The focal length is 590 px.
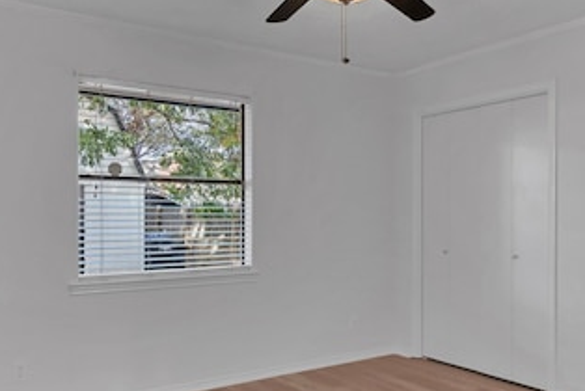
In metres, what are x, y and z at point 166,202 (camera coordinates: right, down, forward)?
(-0.89, 0.05, 4.27)

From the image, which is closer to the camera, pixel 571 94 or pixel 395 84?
pixel 571 94

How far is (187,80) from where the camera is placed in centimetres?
434

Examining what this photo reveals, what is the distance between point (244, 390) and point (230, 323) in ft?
1.67

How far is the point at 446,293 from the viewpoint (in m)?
4.91

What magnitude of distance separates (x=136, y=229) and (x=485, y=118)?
110 inches

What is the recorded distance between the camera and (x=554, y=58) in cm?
401

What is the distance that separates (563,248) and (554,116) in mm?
918

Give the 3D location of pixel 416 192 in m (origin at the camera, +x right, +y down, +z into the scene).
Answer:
(1.11, -0.02, 5.17)

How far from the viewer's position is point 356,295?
5.12 meters

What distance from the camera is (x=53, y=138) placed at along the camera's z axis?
3853 mm

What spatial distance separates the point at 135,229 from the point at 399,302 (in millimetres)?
2487

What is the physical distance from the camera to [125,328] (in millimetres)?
4035

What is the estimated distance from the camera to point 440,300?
4.96m

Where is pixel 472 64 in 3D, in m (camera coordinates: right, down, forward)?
(1.44, -1.04, 4.65)

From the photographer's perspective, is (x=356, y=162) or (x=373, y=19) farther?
(x=356, y=162)

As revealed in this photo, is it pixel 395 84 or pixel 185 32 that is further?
pixel 395 84

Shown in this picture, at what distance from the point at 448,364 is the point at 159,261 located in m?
2.55

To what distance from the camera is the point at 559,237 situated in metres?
3.94

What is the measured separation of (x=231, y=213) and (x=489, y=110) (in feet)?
7.13

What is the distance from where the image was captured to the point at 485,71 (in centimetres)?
454
